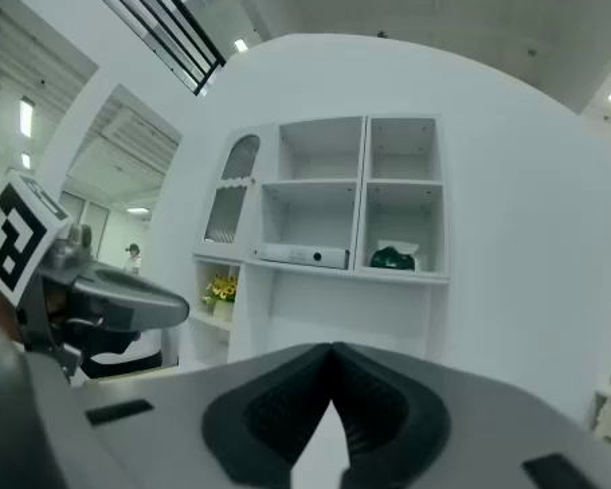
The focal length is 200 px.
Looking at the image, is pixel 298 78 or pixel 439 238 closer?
pixel 439 238

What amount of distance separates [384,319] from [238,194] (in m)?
0.800

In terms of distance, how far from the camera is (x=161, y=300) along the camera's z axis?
0.527 feet

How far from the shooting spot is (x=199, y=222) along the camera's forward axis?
0.884 meters

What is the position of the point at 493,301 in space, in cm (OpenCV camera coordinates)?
(73.3, 23.1, 59.0)

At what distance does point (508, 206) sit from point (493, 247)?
8.66 inches

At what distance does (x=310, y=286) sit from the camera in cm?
89.7

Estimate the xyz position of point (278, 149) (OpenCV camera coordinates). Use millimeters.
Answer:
(-131, -443, 901)

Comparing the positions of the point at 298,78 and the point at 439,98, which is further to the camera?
the point at 298,78

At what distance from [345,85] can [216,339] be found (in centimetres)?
170.5

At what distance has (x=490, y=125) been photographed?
0.718 m

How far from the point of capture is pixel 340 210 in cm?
92.2

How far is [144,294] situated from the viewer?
0.153 m

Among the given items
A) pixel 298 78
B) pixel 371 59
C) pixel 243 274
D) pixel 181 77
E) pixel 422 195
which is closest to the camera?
pixel 422 195

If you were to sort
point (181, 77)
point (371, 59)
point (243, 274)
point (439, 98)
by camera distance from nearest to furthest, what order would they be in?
point (243, 274) < point (439, 98) < point (371, 59) < point (181, 77)

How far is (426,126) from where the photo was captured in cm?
66.8

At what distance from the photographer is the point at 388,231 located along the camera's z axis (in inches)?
32.35

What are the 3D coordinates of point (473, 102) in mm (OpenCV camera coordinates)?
(928, -811, 775)

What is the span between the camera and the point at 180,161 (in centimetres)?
157.5

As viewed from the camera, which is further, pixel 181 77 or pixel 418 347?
pixel 181 77

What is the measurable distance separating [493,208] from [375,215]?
21.19 inches

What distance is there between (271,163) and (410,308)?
2.802 feet

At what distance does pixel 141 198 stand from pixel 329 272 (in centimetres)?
450.7
